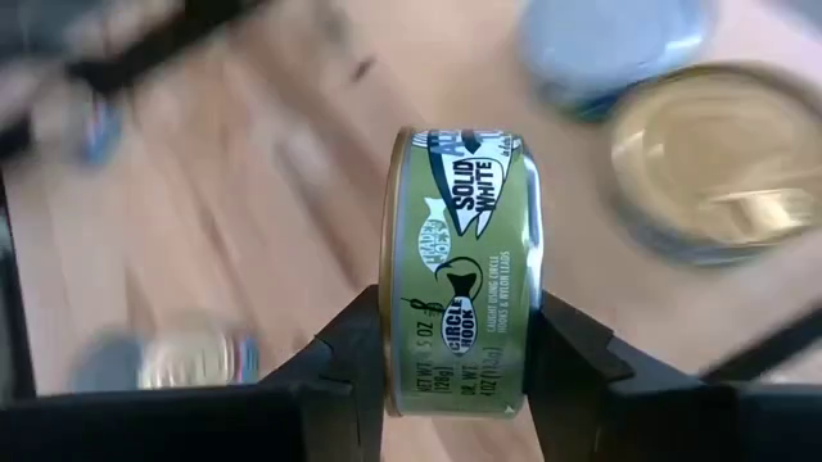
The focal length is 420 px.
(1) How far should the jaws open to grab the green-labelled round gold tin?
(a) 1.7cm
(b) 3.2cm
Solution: b
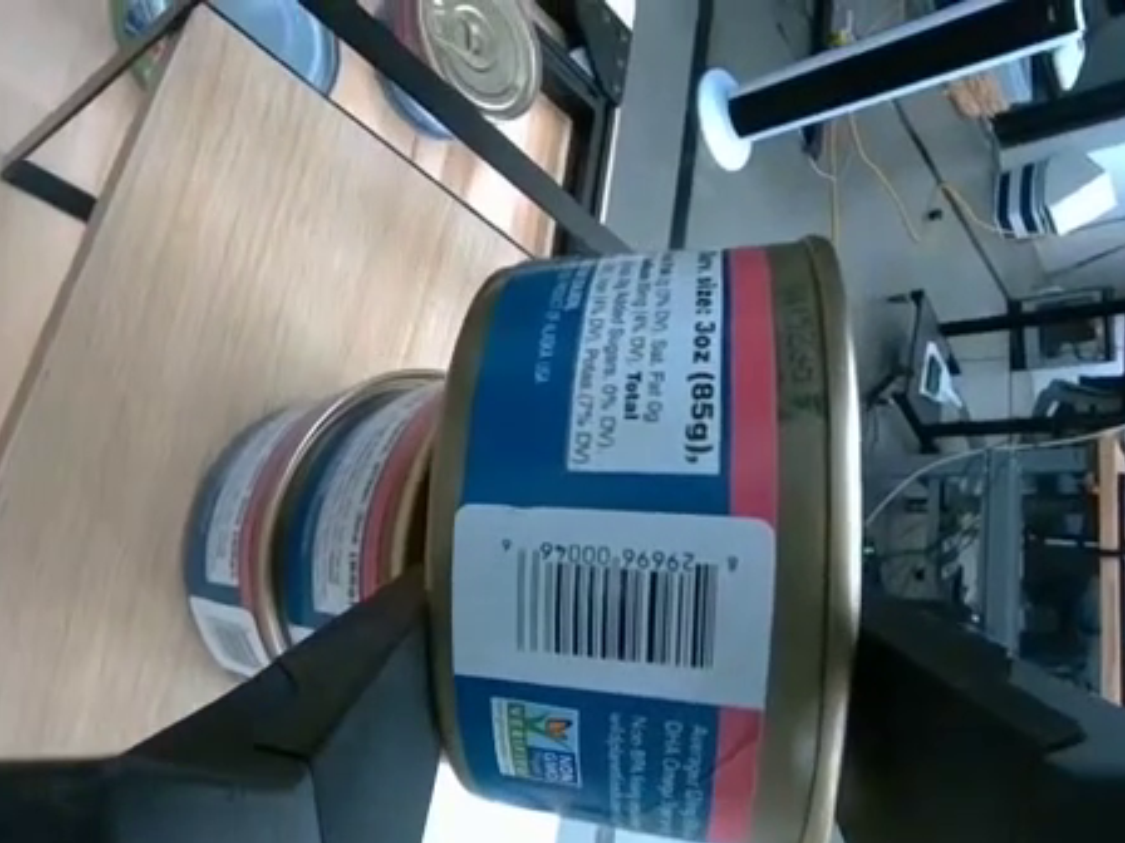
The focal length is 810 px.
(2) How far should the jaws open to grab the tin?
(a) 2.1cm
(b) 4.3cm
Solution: b
